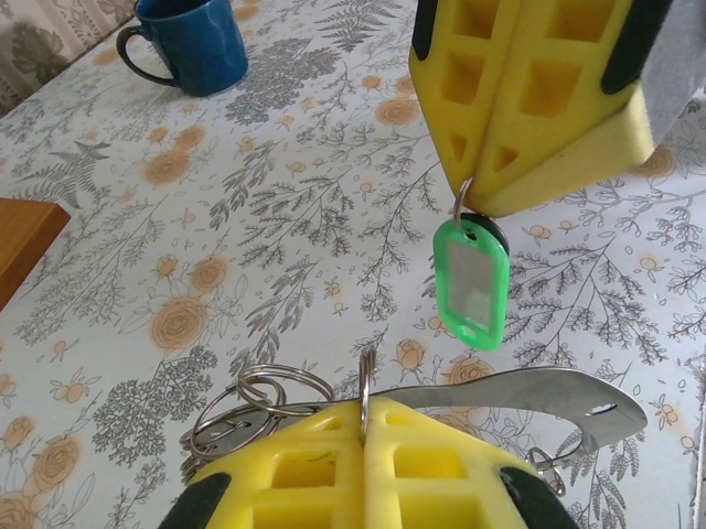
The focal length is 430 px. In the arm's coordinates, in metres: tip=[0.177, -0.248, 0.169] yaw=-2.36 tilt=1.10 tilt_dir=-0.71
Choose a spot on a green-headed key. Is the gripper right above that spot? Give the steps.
Green-headed key: pixel (471, 277)
Going straight down, the gripper lands at: (411, 514)
Error right in the picture ≈ 0.029 m
Error up in the picture ≈ 0.039 m
Picture right, in the arm's axes = (cos(yaw), sin(yaw)) = (cos(-2.36), sin(-2.36)) = (-0.710, -0.704)
Picture up, in the arm's axes = (-sin(yaw), cos(yaw)) = (0.704, -0.710)
Move = error right · picture right + error up · picture up = 0.029 · (-0.710, -0.704) + 0.039 · (0.704, -0.710) = (0.007, -0.048) m
New position = tip + move = (0.177, -0.248) + (0.007, -0.048) = (0.184, -0.296) m
Distance to move = √(0.007² + (-0.048)²) = 0.049 m
Lined up (within 0.02 m)? 0.049 ≥ 0.02, so no
